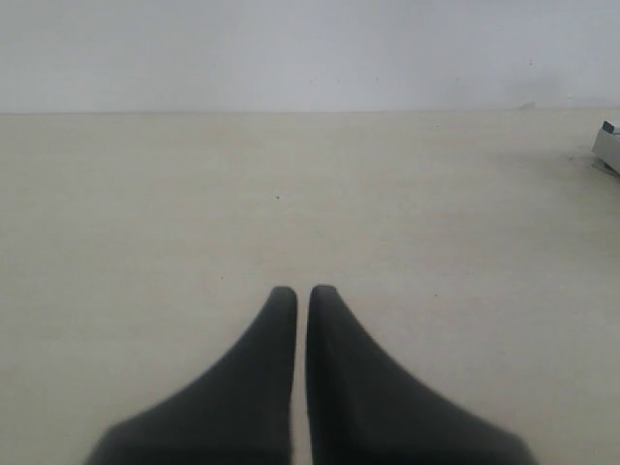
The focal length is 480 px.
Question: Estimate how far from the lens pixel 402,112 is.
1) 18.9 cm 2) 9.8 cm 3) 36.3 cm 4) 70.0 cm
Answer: 4

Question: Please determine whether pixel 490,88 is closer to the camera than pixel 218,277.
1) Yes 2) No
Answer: 2

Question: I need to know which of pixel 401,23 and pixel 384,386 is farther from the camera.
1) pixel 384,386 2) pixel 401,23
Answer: 2

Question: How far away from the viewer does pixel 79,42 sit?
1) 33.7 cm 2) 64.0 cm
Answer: 2

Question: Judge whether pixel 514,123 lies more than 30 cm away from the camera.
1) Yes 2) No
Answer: 1

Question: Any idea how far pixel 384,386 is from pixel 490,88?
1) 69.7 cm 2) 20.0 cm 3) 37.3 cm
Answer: 1

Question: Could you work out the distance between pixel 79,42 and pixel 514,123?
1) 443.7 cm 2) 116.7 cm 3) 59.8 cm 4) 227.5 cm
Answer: 3

